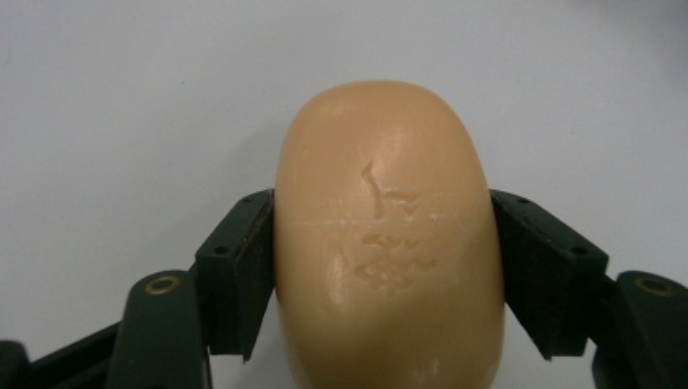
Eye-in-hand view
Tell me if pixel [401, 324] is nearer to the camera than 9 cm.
yes

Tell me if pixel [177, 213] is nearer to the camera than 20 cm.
yes

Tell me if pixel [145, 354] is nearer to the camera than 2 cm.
no

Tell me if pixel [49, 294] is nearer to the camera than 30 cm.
yes

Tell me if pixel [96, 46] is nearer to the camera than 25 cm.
yes

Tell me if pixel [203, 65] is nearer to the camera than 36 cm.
yes

